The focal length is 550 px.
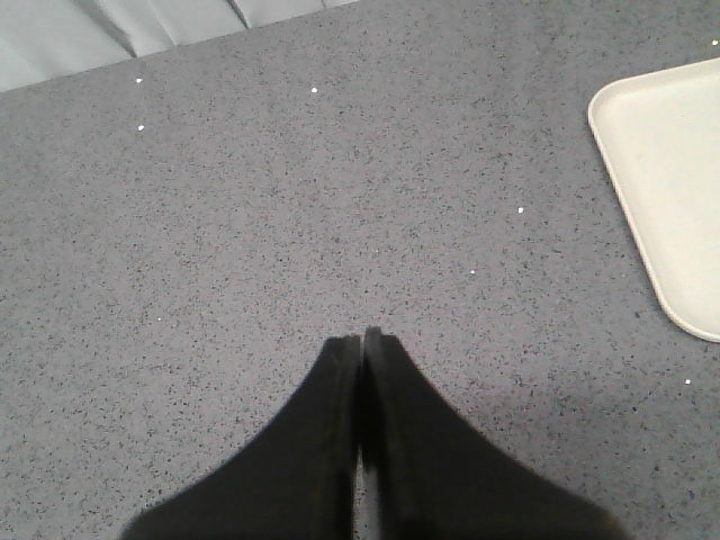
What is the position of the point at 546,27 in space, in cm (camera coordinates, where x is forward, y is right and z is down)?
(50.7, 16.9, -19.8)

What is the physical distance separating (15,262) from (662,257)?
0.547m

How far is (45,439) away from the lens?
0.419 meters

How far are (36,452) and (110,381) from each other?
7.1 cm

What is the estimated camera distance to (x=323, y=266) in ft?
1.428

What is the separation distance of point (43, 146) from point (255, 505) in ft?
2.133

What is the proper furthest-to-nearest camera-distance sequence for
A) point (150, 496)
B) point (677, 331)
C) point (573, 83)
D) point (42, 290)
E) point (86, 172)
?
point (86, 172) > point (42, 290) > point (573, 83) > point (150, 496) > point (677, 331)

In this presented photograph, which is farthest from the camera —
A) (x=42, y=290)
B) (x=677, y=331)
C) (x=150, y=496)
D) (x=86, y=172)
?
(x=86, y=172)

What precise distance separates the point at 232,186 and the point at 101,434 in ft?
0.747

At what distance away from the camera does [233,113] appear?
0.555 meters

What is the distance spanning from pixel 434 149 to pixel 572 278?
0.160 m

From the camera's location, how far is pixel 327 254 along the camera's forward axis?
1.443 feet

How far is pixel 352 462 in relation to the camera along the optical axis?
87mm

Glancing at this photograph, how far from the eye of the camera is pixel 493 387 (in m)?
0.355

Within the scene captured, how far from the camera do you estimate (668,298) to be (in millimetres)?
353

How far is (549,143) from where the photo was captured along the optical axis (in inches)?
17.35

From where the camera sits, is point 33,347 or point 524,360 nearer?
point 524,360

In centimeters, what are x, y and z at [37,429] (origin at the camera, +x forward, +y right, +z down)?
(42.5, -24.7, 14.1)

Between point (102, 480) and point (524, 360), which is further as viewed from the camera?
point (102, 480)

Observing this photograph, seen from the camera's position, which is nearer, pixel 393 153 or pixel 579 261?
pixel 579 261

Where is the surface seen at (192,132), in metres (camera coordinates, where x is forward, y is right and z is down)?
(0.556, -0.168, -0.113)

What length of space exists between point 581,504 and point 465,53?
1.659 feet

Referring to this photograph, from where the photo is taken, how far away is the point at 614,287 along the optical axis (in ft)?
1.207
